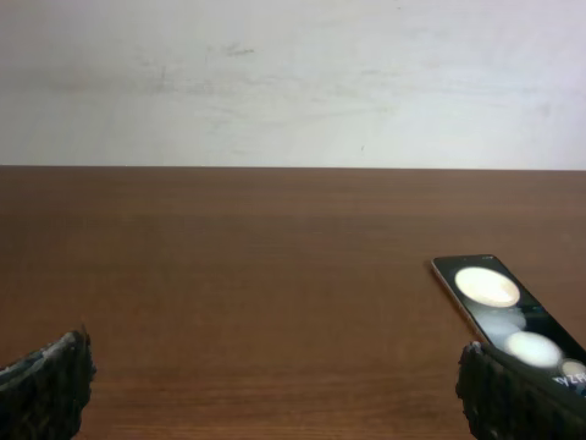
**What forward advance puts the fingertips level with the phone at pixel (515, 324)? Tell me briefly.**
Approx. 7.6 inches.

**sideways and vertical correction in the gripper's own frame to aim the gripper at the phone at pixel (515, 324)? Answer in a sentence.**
Go 7.8 inches right and 6.1 inches down.

